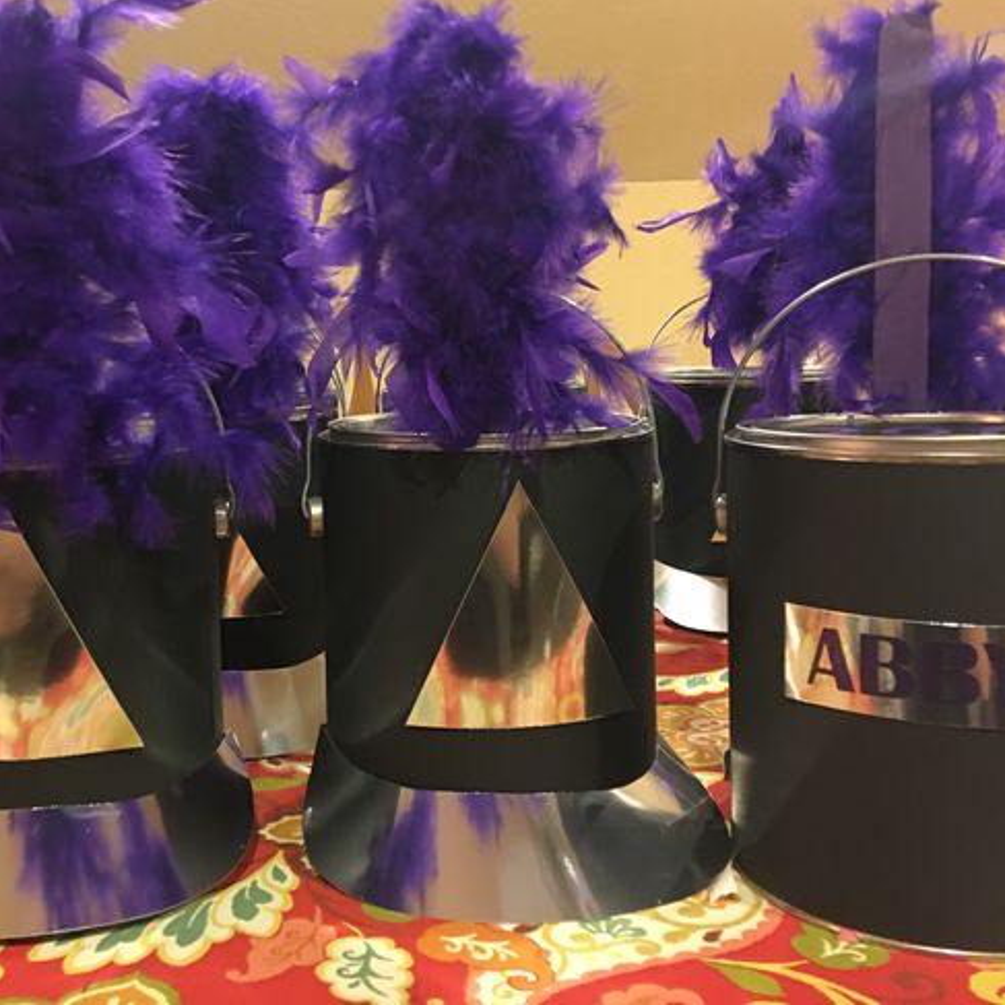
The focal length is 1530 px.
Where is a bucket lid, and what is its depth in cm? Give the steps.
Position in the image: (485, 442)
Edges: (325, 434), (646, 434)
Apparent size = 646 - 325 = 321 px
Actual size ≈ 15.4 cm
Distance = focal length · actual size / apparent size = 1530 · 15.4 / 321 = 73.4 cm
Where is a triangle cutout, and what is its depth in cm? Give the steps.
Position in the image: (521, 640)
Edges: (508, 727), (523, 485)
Apparent size = √((523 - 508)² + (727 - 485)²) = 242 px
Actual size ≈ 11.3 cm
Distance = focal length · actual size / apparent size = 1530 · 11.3 / 242 = 71.4 cm
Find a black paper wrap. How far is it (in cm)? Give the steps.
Position in the image: (428, 580)
Edges: (452, 452), (510, 791)
Apparent size = √((510 - 452)² + (791 - 452)²) = 344 px
Actual size ≈ 16.3 cm
Distance = focal length · actual size / apparent size = 1530 · 16.3 / 344 = 72.5 cm
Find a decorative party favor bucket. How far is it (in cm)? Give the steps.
Position in the image: (915, 669)
Edges: (878, 267), (933, 942)
Apparent size = √((933 - 878)² + (942 - 267)²) = 677 px
Actual size ≈ 28.6 cm
Distance = focal length · actual size / apparent size = 1530 · 28.6 / 677 = 64.6 cm
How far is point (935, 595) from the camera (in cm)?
63.8
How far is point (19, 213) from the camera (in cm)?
64.1
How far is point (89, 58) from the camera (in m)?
0.65
